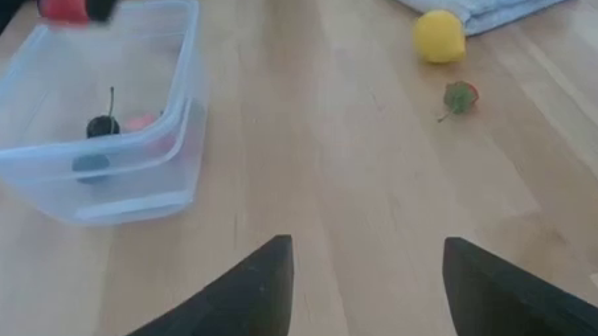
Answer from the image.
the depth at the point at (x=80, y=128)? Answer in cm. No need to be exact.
34 centimetres.

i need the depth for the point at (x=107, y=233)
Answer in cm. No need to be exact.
28 centimetres.

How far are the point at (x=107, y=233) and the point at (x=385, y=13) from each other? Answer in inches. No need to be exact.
13 inches.

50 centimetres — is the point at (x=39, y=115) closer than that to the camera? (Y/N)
Y.

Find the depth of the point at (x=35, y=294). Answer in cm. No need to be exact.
26 centimetres.

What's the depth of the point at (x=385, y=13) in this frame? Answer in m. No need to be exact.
0.45 metres.

